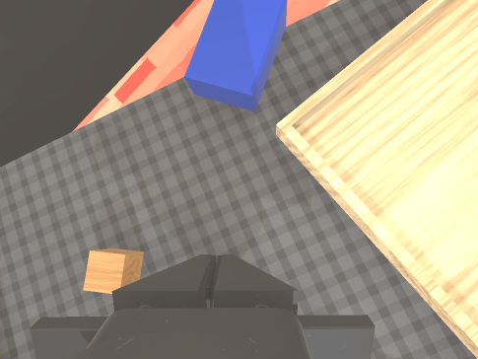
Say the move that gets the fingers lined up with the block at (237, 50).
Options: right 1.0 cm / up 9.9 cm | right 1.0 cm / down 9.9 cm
right 1.0 cm / up 9.9 cm
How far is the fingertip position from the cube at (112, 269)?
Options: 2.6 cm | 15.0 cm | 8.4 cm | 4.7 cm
4.7 cm
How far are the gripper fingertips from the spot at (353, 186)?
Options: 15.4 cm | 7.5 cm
7.5 cm
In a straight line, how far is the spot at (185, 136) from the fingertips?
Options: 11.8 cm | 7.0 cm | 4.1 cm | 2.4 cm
7.0 cm
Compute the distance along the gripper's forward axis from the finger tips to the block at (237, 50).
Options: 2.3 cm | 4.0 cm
2.3 cm
